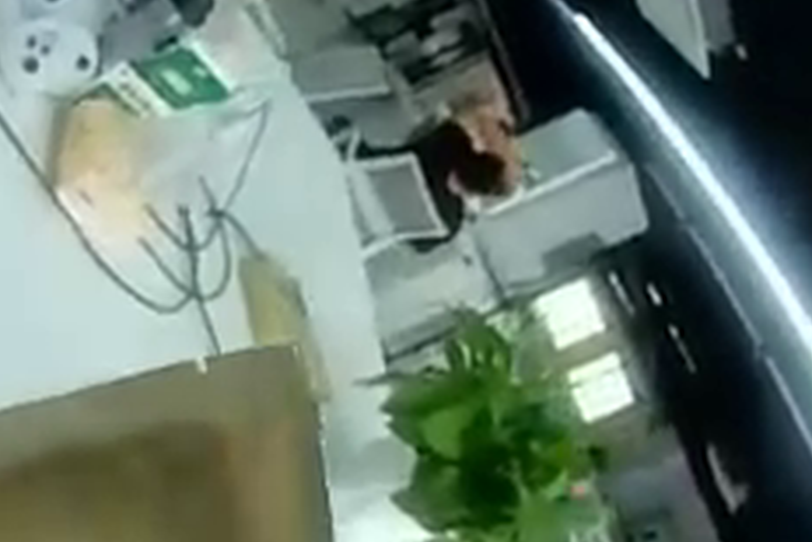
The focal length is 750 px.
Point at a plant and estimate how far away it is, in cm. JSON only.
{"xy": [502, 480], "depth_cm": 80.0}
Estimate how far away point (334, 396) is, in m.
1.083
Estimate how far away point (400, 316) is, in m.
4.086
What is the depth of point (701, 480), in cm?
555.9
